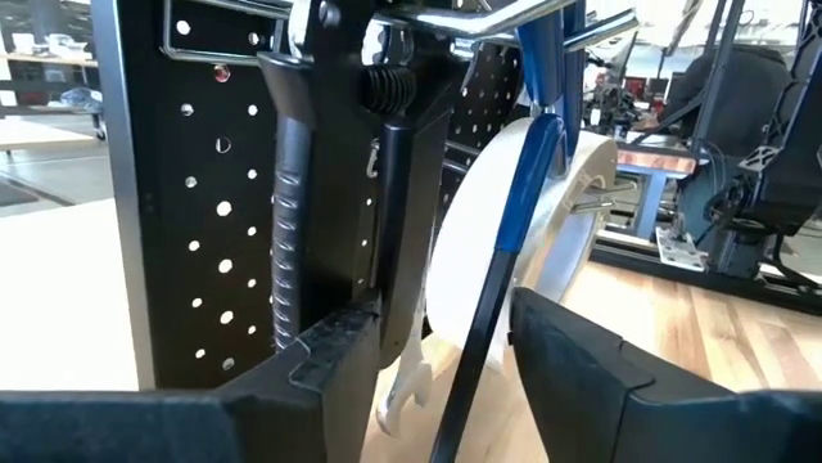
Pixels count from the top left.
The gap between the jaw tips and the blue T-handle hex key located at (533,167) is about 1.6 in.
